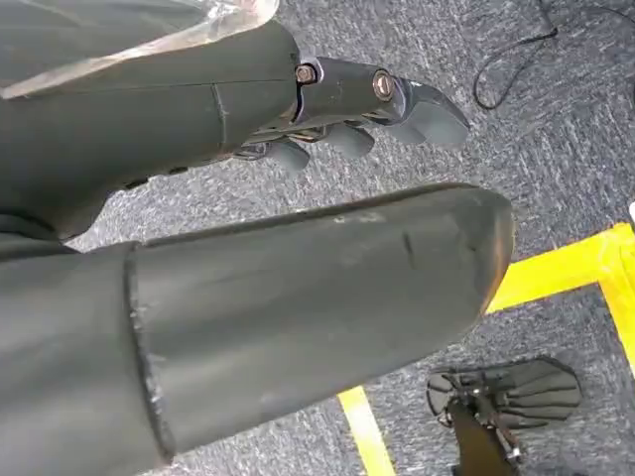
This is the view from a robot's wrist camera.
[request] If you measured from the camera, how much farther would pixel (430, 173) be than pixel (607, 111)? Report lengths in inches.
[reply] 5.6 inches
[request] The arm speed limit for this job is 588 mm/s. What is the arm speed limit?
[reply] The arm speed limit is 588 mm/s.
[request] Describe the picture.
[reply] A dark robotic hand with its fingers extended is seen close up above a grey carpet marked with yellow tape, with a thin black cable and a dark ribbed object on view below.
[request] please estimate depth for the floor at (586, 169)
Report lengths in inches.
[reply] 20.9 inches
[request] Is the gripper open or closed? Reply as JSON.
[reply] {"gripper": "open"}
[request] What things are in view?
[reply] Dark robotic hand, carpet, yellow tape, black cable, dark ribbed object
[request] how far is the floor at (586, 169) from pixel (607, 111) in real life
Report lengths in inches.
[reply] 3.0 inches
[request] Distance of pixel (564, 47) from the lens? Report lengths in inches.
[reply] 20.9 inches
